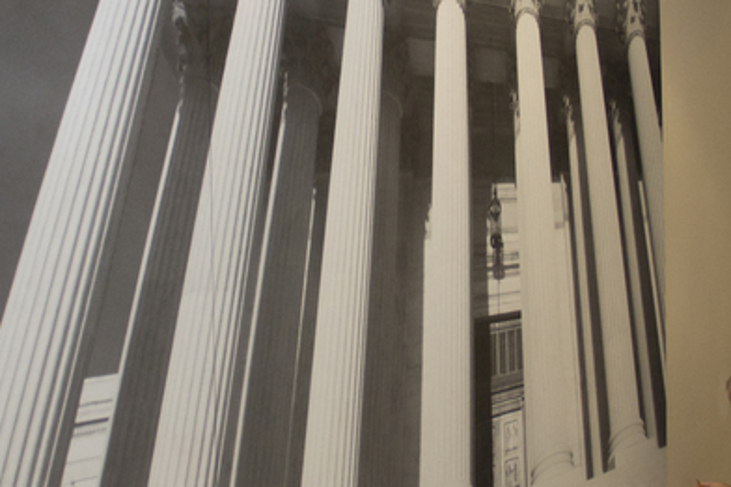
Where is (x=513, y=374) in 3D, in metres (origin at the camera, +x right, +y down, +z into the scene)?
(0.34, 0.31, 2.33)

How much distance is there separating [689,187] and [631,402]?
81 cm

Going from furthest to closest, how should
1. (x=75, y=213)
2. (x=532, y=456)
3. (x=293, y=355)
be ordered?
(x=532, y=456), (x=293, y=355), (x=75, y=213)

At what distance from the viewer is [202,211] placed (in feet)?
5.26

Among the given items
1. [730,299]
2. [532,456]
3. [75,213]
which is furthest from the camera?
[730,299]

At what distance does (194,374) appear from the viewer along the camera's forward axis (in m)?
1.58

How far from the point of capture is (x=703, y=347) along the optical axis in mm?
3341

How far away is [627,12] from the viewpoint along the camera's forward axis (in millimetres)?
2868

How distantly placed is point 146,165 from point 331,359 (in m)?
0.55

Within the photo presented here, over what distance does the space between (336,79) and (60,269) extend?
73cm

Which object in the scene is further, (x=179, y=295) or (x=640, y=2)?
(x=640, y=2)

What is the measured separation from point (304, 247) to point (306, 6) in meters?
0.45

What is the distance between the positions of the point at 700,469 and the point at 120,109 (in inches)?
101

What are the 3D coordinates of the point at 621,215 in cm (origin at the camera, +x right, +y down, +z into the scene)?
(71, -8, 285)

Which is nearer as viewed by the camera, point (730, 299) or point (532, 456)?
point (532, 456)

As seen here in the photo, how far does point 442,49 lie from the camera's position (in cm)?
215

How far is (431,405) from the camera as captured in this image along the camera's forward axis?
2070mm

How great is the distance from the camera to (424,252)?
206cm

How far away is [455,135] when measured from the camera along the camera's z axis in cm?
217

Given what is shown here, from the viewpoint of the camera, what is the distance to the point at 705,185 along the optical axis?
3.37m

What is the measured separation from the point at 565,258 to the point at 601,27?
66 centimetres

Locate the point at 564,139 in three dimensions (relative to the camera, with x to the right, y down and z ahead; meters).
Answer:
(0.51, -0.27, 2.60)
